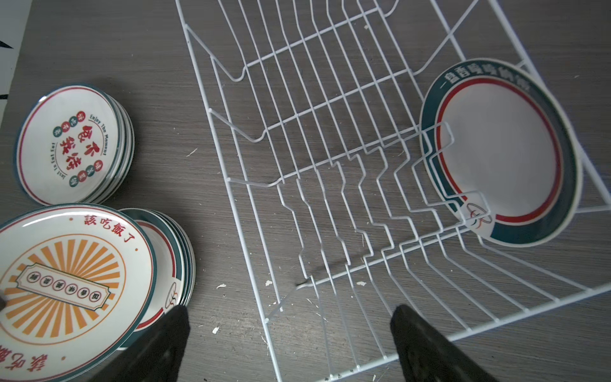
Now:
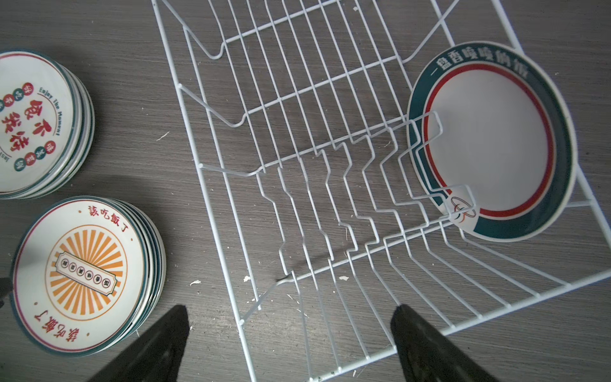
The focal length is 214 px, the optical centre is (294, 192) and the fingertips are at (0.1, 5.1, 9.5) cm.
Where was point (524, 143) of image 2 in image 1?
[534, 151]
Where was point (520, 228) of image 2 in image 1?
[535, 233]
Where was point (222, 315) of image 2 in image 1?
[246, 317]
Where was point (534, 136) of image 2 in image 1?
[541, 145]
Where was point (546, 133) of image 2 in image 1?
[552, 142]
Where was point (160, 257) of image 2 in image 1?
[190, 262]
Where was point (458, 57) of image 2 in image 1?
[465, 72]
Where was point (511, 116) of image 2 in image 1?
[519, 125]
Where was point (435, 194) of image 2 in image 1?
[449, 200]
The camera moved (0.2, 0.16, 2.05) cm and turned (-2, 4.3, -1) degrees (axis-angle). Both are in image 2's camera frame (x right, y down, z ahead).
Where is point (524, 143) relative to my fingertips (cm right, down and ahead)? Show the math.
Same point in image 1: (534, 151)
Lens distortion: small
Corrected for the turn = (534, 151) rotated by (2, -4.3, 1) degrees = (503, 150)
Shift in x = 503 − 524 = -21 px
Pixels from centre = 503 − 294 = 209 px
Depth = (focal length × move right − pixels from centre × move ahead) / shift = (214 × 0.2 − 209 × 2.05) / (-21) = (42.8 − 428.45) / (-21) = -385.65 / (-21) = 18.4 cm
Right of the camera ≈ 19.9 cm
Down from the camera ≈ -4.0 cm
From the fingertips = (right, down, depth) − fingertips = (19.9, -4.0, 18.4) − (0.1, 5.1, 9.5) = (19.8, -9.1, 8.9) cm
Between the fingers? no
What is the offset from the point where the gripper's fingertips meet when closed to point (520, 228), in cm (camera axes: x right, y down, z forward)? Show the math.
Same point in image 1: (535, 233)
Lens distortion: small
Corrected for the turn = (535, 233) rotated by (2, -4.3, 1) degrees = (499, 226)
Shift in x = 499 − 520 = -21 px
Pixels from centre = 499 − 294 = 205 px
Depth = (focal length × move right − pixels from centre × move ahead) / shift = (214 × 0.2 − 205 × 2.05) / (-21) = (42.8 − 420.25) / (-21) = -377.45 / (-21) = 18.0 cm
Right of the camera ≈ 19.2 cm
Down from the camera ≈ 2.8 cm
From the fingertips = (right, down, depth) − fingertips = (19.2, 2.8, 18.0) − (0.1, 5.1, 9.5) = (19.1, -2.3, 8.5) cm
Between the fingers? no
